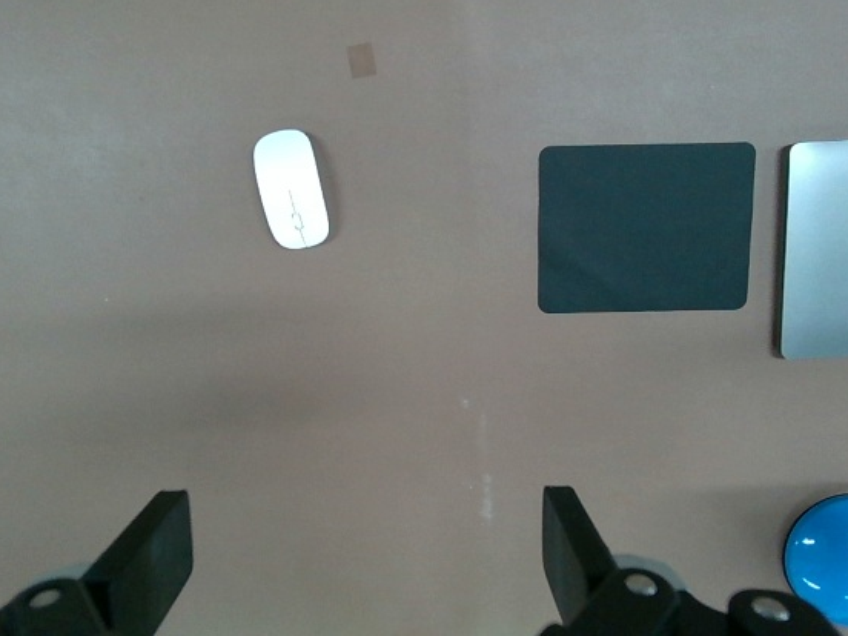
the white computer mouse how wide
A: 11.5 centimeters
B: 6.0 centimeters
B
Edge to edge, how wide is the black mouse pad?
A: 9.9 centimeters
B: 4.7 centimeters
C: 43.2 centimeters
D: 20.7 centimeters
D
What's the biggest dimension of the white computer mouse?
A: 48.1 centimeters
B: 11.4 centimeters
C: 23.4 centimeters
B
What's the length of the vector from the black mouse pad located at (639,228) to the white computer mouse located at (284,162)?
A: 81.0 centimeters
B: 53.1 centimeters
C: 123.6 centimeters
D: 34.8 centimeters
D
